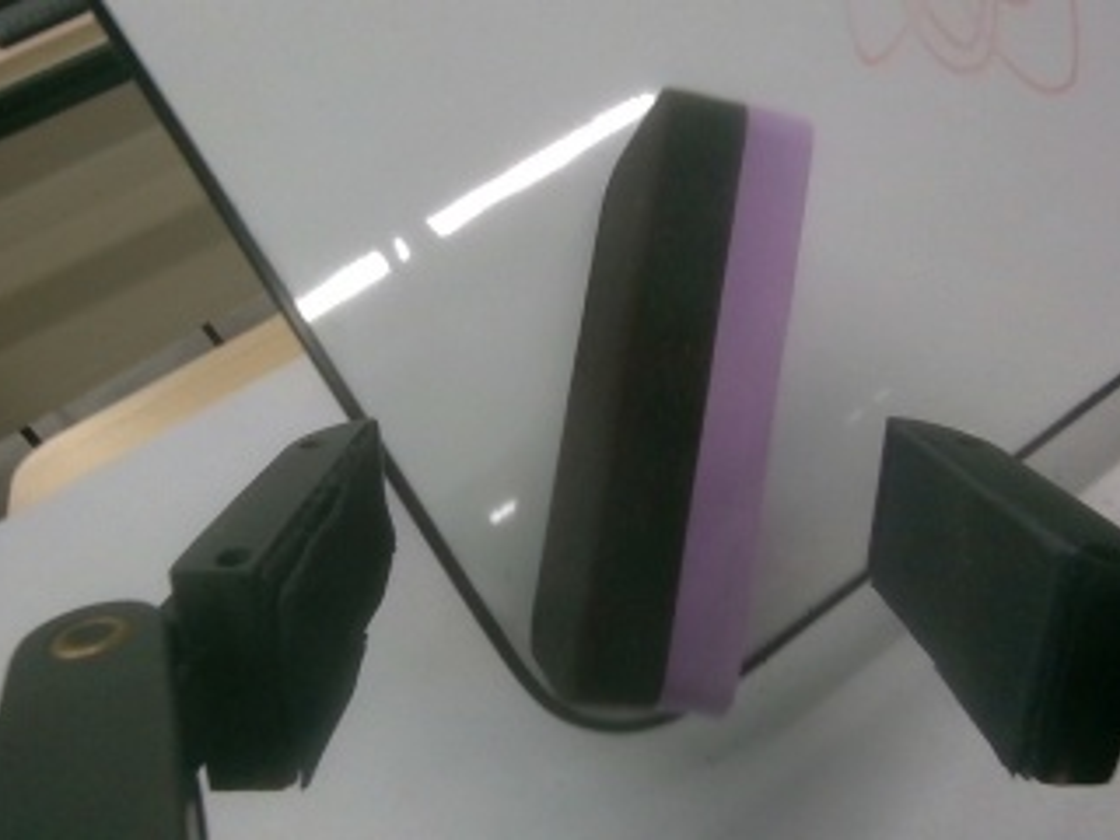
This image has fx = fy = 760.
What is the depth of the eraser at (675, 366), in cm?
13.1
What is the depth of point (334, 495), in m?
0.09
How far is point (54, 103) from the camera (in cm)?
89.9
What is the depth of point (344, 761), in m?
0.22
